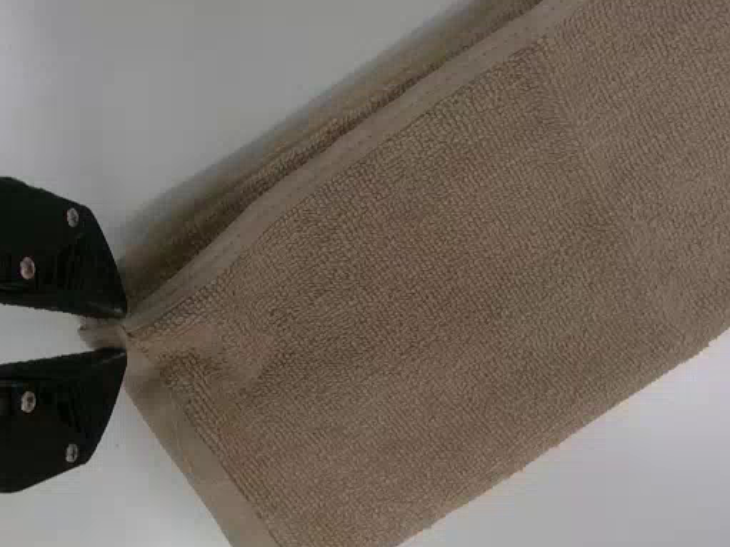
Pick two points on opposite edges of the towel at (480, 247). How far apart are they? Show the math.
Physical size ≈ 17.2 cm
Opposite edges: (364, 68), (592, 418)
Apparent size = sqrt((592 - 364)^2 + (418 - 68)^2) = 418 px
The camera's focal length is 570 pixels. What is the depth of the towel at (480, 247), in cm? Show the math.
Depth = focal length * physical size / apparent size = 570 * 17.2 / 418 = 23.5 cm
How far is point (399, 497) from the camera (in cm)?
23.6
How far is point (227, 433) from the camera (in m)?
0.219
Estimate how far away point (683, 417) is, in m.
0.264
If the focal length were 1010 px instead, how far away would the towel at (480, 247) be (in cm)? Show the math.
Depth = focal length * physical size / apparent size = 1010 * 17.2 / 418 = 41.6 cm
